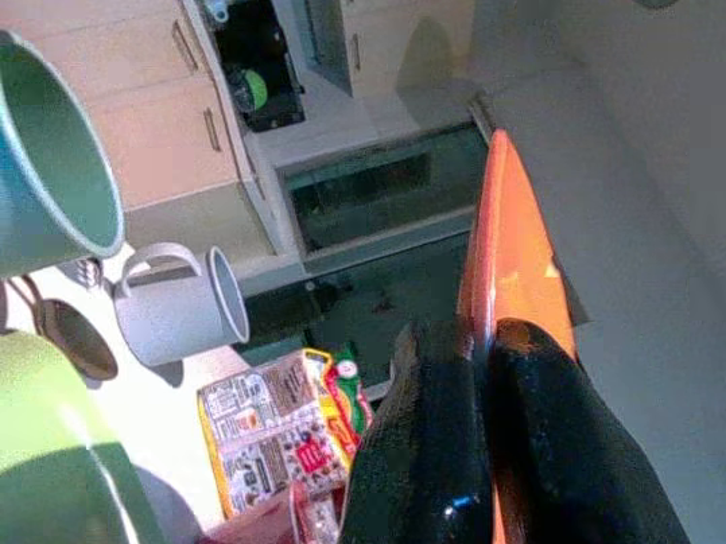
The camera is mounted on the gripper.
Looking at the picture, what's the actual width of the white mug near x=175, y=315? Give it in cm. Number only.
10.1

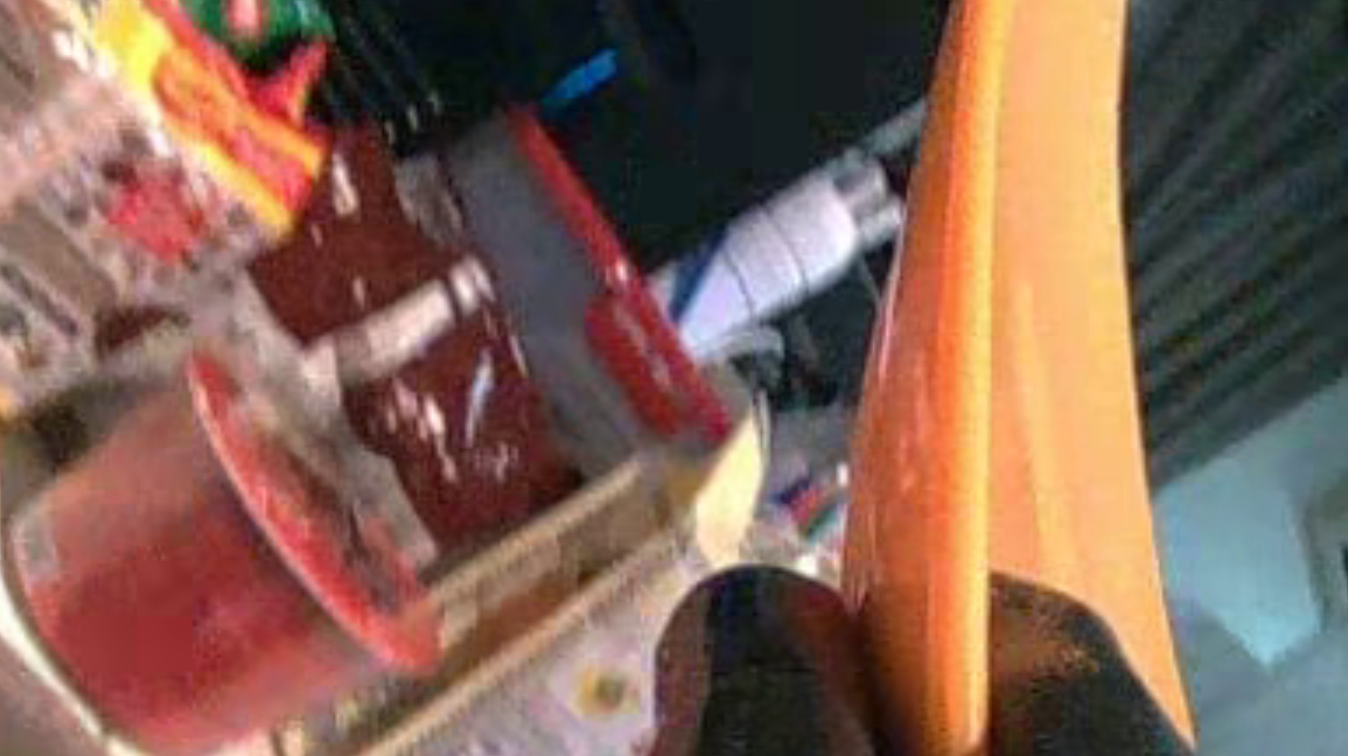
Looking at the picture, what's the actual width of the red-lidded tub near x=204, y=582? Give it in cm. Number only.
10.6

